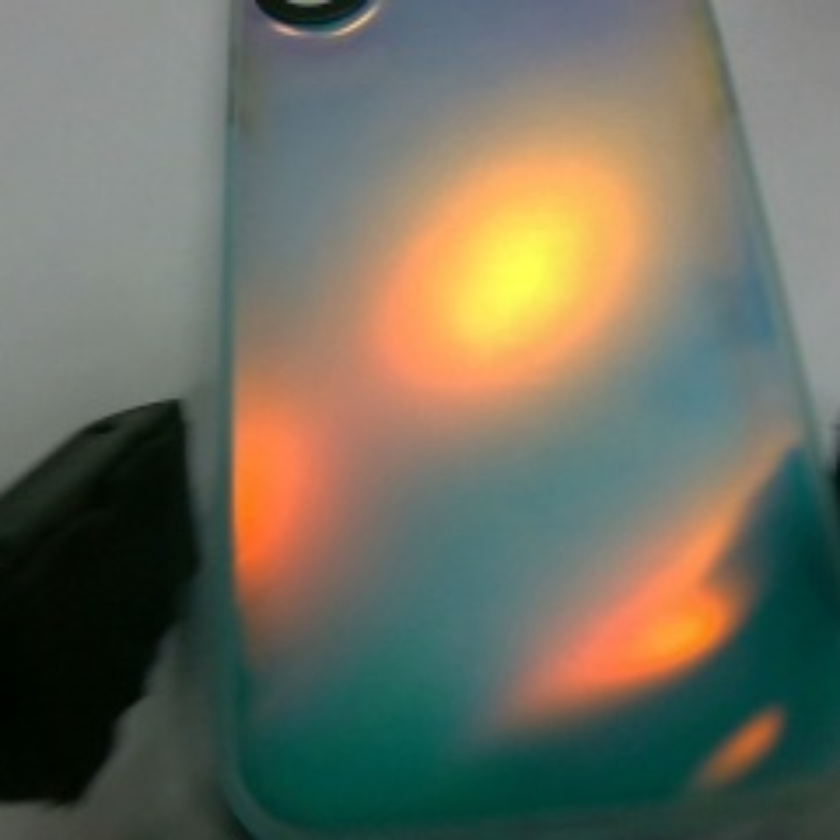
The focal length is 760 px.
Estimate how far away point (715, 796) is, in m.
0.082
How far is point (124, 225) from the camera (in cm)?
11.5
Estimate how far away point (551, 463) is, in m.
0.092
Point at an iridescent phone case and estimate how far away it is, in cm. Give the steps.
Pixel: (526, 540)
Edge pixels: (222, 418), (806, 418)
Size in the image = 806 − 222 = 584 px
Physical size ≈ 7.3 cm
Depth = focal length × physical size / size in the image = 760 × 7.3 / 584 = 9.5 cm
